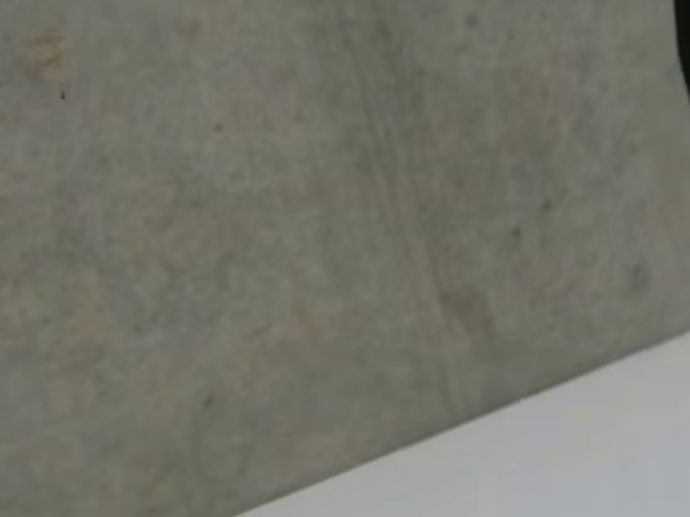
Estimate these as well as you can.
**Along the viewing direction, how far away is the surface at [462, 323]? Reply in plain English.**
Maybe 69.3 centimetres.

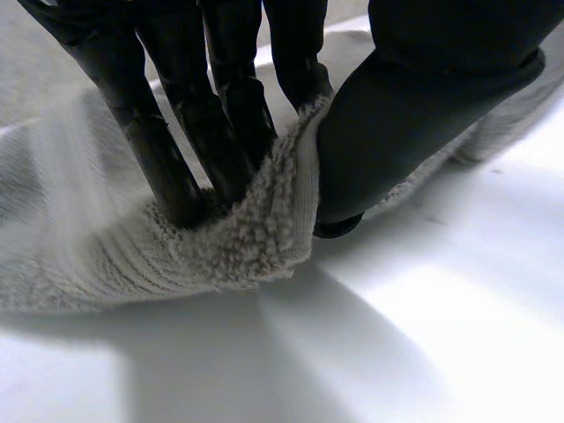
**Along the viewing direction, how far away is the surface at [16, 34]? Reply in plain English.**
Maybe 55.7 centimetres.

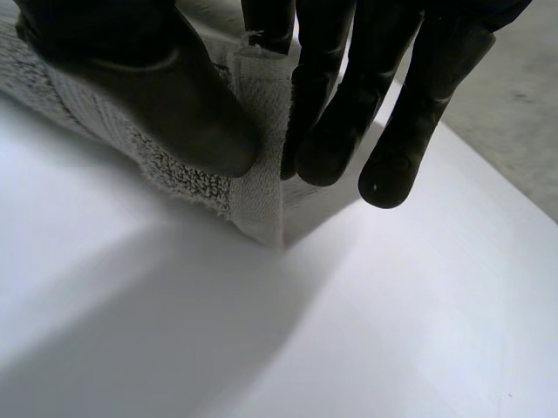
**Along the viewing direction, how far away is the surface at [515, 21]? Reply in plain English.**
Maybe 53.5 centimetres.

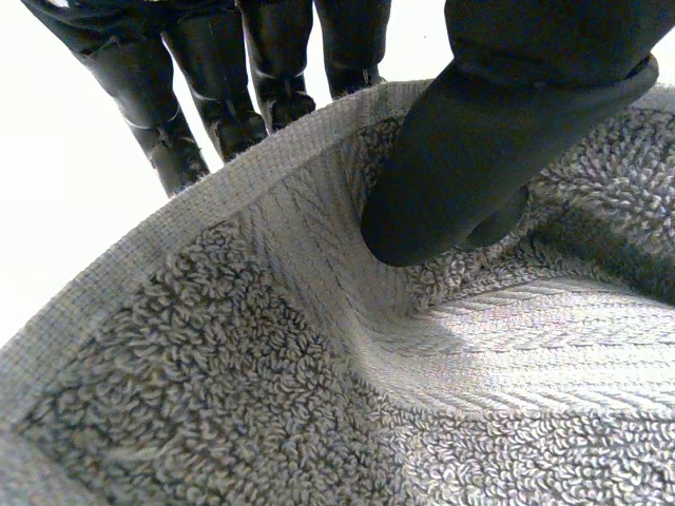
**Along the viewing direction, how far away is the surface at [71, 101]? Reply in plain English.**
Maybe 53.4 centimetres.

